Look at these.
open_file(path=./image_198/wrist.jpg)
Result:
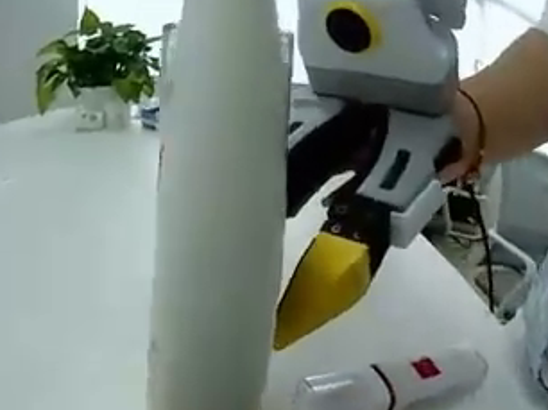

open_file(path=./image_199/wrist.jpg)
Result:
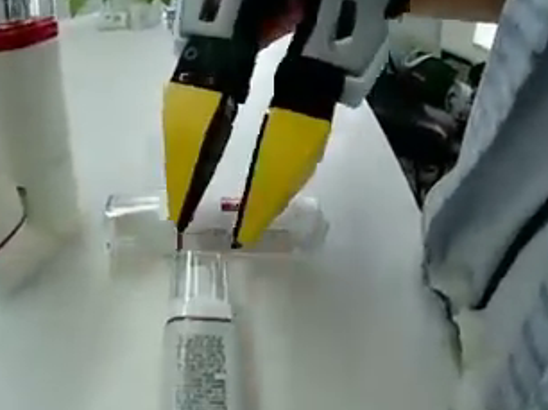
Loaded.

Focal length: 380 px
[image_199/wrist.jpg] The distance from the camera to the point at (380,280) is 219 mm.
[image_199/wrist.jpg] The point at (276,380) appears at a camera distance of 150 mm.
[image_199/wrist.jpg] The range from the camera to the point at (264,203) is 121 mm.
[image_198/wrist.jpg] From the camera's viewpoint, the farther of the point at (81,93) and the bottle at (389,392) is the point at (81,93).
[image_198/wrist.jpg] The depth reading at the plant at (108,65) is 995 mm.
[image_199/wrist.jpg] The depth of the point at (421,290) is 218 mm.
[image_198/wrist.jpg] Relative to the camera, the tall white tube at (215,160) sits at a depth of 69 mm.
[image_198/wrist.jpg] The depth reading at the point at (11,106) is 2123 mm.
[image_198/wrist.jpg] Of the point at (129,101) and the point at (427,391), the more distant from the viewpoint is the point at (129,101).
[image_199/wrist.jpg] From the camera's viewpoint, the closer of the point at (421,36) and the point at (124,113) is the point at (124,113).
